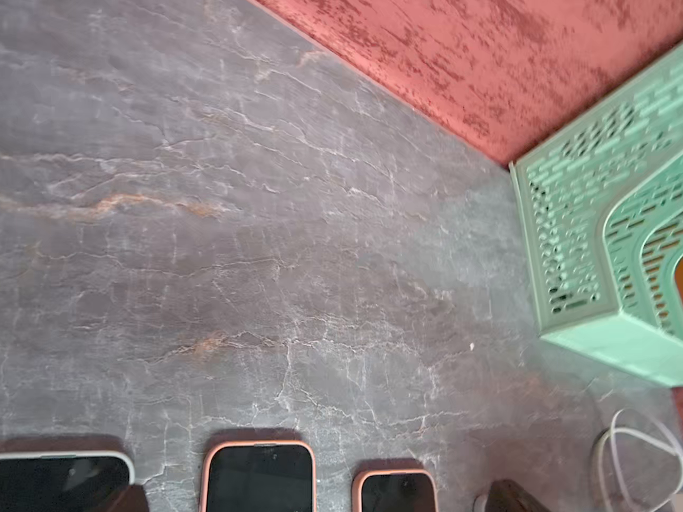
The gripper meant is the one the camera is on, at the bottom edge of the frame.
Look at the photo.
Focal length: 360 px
**What lateral offset do the fingertips have to make up to be aligned with the orange-cased phone at (372,472)?
(A) 4 centimeters left
(B) 4 centimeters right**
(B)

**fingertips to the orange-cased phone at (372,472), forward component along the approach axis only?
(A) 5 centimeters
(B) 12 centimeters**
(B)

